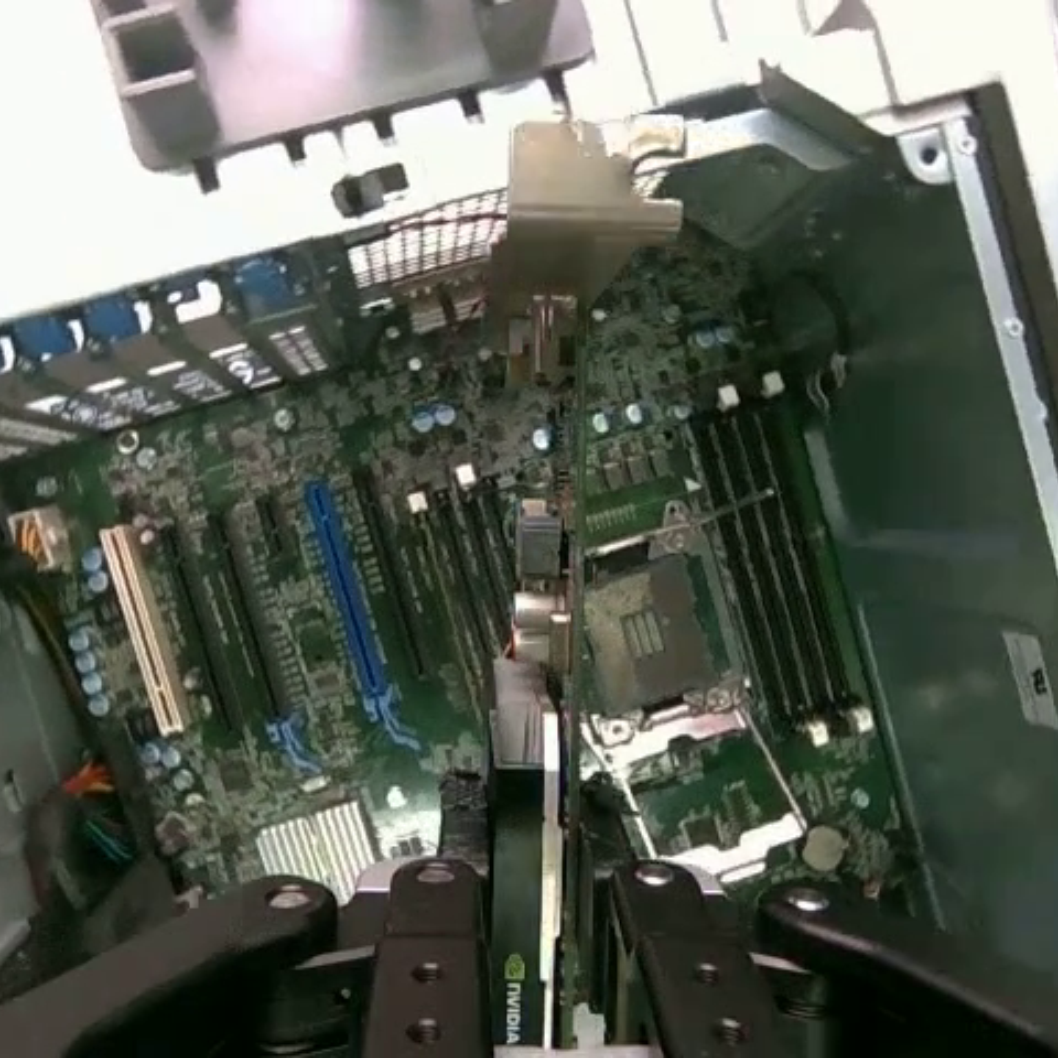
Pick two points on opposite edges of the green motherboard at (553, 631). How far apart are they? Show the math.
Real size ≈ 30.6 cm
Opposite edges: (138, 764), (829, 544)
Size in the image = √((829 − 138)² + (764 − 544)²) = 725 px
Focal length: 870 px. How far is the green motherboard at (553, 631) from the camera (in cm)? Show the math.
Depth = focal length × real size / size in the image = 870 × 30.6 / 725 = 36.7 cm
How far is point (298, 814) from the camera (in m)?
0.36
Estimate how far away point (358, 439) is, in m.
0.36
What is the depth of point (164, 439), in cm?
35.8
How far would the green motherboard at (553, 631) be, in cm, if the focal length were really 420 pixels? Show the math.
Depth = focal length × real size / size in the image = 420 × 30.6 / 725 = 17.7 cm
